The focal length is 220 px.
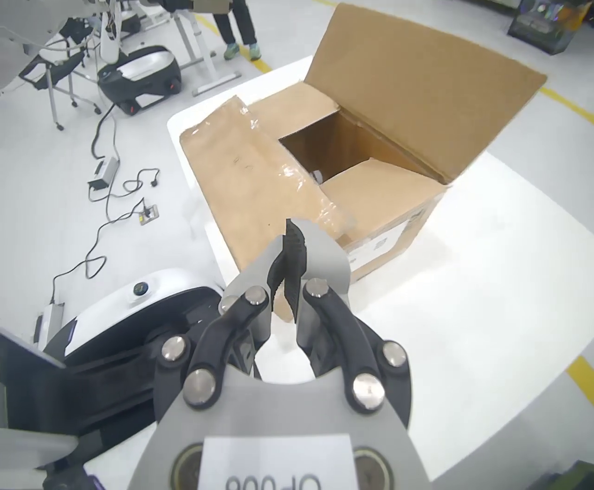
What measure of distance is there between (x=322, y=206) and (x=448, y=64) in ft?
0.680

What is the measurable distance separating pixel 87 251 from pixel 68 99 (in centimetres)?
217.6

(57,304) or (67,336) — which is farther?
(57,304)

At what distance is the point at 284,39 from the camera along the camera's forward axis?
2.212 meters

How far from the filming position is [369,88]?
0.288 metres

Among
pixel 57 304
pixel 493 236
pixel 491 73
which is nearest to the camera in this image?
pixel 491 73

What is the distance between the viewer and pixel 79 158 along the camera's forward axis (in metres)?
1.635

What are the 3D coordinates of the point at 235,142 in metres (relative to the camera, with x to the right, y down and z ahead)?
(-0.069, -0.135, 0.304)

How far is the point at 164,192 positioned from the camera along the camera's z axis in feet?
4.501

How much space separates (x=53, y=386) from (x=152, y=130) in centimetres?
179.6

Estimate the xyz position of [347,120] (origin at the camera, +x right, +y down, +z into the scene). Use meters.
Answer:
(0.092, -0.178, 0.321)

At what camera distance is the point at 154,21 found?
303.9cm

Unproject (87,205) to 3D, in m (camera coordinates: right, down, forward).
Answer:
(-1.250, -0.231, 1.382)

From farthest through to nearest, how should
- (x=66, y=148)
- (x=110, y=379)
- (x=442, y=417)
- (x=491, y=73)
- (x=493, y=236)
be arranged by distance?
(x=66, y=148) > (x=110, y=379) > (x=493, y=236) > (x=442, y=417) > (x=491, y=73)

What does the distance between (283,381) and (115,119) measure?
244.5cm

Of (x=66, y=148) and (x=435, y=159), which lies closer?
(x=435, y=159)

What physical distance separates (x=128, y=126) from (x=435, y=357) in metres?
2.383

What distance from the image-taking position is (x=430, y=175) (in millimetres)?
243

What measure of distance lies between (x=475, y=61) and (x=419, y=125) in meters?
0.076

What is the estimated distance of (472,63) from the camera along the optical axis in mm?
198

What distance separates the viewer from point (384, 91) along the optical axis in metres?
0.273

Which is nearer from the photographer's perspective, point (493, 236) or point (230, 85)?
point (493, 236)

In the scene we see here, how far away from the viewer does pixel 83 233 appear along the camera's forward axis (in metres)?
1.271
